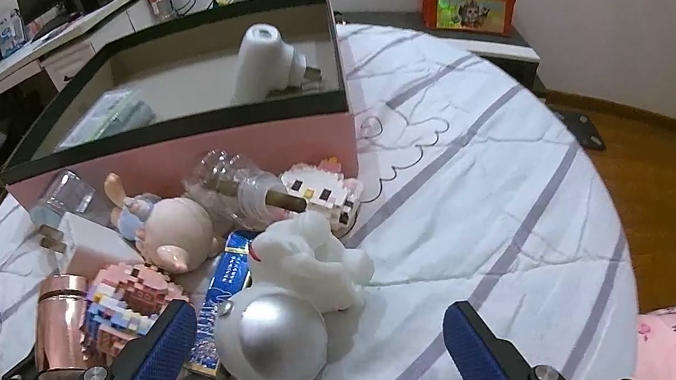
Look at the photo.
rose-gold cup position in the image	[59, 327]
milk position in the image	Not in frame
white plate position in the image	Not in view
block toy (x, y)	[131, 305]
